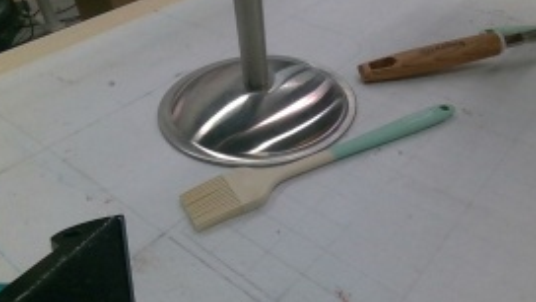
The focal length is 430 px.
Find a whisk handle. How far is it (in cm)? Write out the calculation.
Position in the image: (416, 62)
Opposite edges: (361, 74), (503, 42)
Size in the image = √((503 - 361)² + (74 - 42)²) = 146 px
Actual size ≈ 12.2 cm
Depth = focal length × actual size / size in the image = 430 × 12.2 / 146 = 35.9 cm
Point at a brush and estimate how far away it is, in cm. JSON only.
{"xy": [233, 194], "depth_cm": 25.1}
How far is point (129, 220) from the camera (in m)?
0.246
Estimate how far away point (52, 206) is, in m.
0.254
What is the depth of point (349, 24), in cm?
42.4
